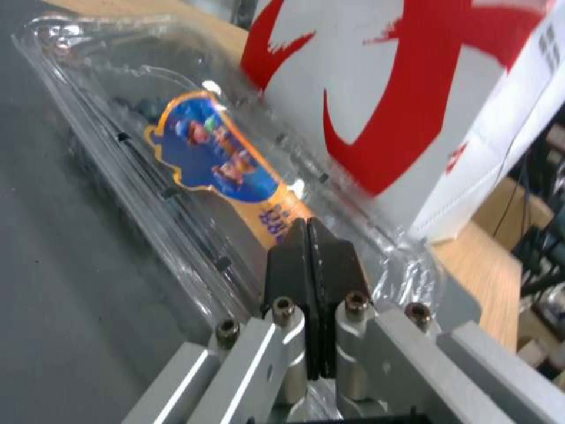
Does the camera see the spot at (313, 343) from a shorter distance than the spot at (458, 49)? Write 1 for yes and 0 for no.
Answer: 1
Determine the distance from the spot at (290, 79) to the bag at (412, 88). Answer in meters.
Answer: 0.15 m
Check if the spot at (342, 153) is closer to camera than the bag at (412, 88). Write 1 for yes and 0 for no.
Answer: 0
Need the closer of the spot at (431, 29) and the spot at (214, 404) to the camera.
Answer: the spot at (214, 404)
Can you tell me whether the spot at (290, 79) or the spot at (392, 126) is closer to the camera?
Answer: the spot at (392, 126)
